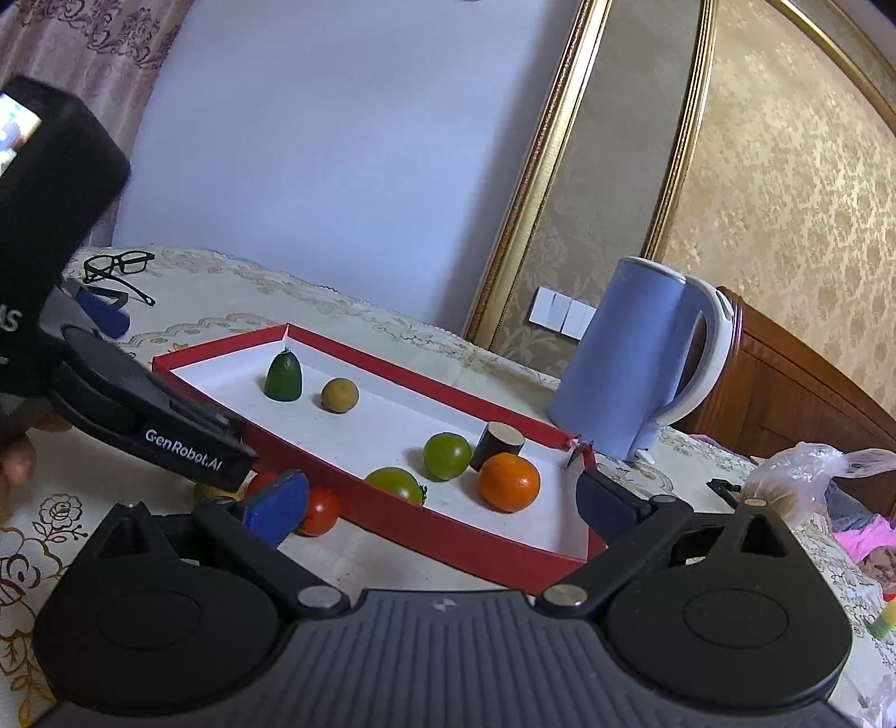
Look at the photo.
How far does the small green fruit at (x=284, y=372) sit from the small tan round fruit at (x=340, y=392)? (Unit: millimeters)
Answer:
48 millimeters
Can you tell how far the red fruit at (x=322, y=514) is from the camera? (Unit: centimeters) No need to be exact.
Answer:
20 centimeters
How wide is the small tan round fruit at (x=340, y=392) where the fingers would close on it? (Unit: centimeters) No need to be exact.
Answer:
3 centimeters
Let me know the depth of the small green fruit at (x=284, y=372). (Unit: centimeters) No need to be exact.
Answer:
32 centimeters
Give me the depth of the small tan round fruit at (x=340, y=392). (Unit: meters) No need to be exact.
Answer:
0.33 meters
